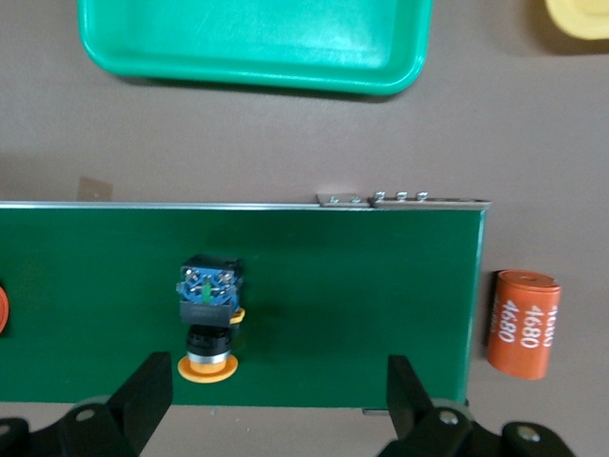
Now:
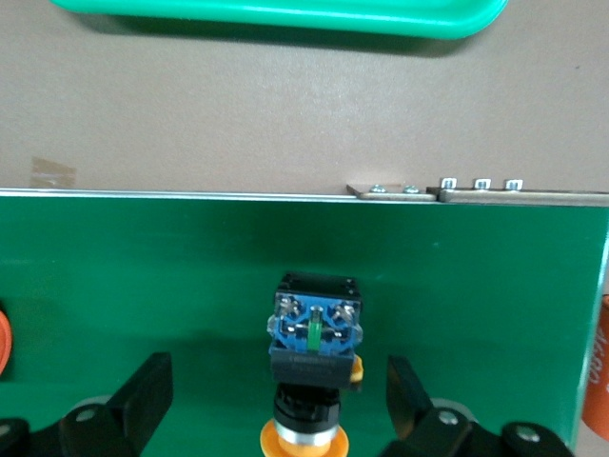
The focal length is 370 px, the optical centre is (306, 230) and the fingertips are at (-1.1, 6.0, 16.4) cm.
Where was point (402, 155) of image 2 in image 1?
[355, 172]
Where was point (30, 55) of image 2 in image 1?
[80, 101]
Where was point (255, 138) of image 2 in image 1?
[249, 160]
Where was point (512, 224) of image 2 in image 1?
[418, 222]
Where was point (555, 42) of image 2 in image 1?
[459, 93]
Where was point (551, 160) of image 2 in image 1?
[460, 174]
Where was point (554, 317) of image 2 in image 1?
[449, 286]
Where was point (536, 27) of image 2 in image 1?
[445, 83]
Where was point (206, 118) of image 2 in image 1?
[211, 146]
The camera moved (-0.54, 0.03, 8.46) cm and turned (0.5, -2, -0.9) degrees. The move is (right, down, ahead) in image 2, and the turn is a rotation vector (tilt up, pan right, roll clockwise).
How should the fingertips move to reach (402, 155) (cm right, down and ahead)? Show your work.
Match in image 1: (355, 172)
Lens distortion: small
Without the rotation = (355, 172) rotated by (-0.5, 2, 0.9) degrees = (369, 176)
Disparity in x = 369 - 402 = -33 px
Pixels from centre = 369 - 306 = 63 px
Depth = (focal length * move right - pixels from centre * move ahead) / disparity = (370 * (-0.54) - 63 * 8.46) / (-33) = (-199.8 - 532.98) / (-33) = -732.78 / (-33) = 22.2 cm
Right of the camera = (x - centre x) * depth / focal length = (402 - 306) * 22.2 / 370 = 5.8 cm
Down from the camera = (y - centre y) * depth / focal length = (155 - 230) * 22.2 / 370 = -4.5 cm
Offset = (right, down, depth) - fingertips = (5.8, -4.5, 22.2) - (-1.1, 6.0, 16.4) = (6.9, -10.5, 5.8) cm
Between the fingers? no
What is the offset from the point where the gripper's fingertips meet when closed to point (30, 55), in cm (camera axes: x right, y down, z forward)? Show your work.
Match in image 1: (80, 101)
Lens distortion: small
Without the rotation = (80, 101) rotated by (-0.5, 2, 0.9) degrees = (100, 104)
Disparity in x = 100 - 30 = 70 px
Pixels from centre = 100 - 306 = -206 px
Depth = (focal length * move right - pixels from centre * move ahead) / disparity = (370 * (-0.54) - (-206) * 8.46) / 70 = (-199.8 - (-1742.76)) / 70 = 1542.96 / 70 = 22.0 cm
Right of the camera ~ -16.6 cm
Down from the camera ~ -10.5 cm
Offset = (right, down, depth) - fingertips = (-16.6, -10.5, 22.0) - (-1.1, 6.0, 16.4) = (-15.5, -16.5, 5.6) cm
Between the fingers? no
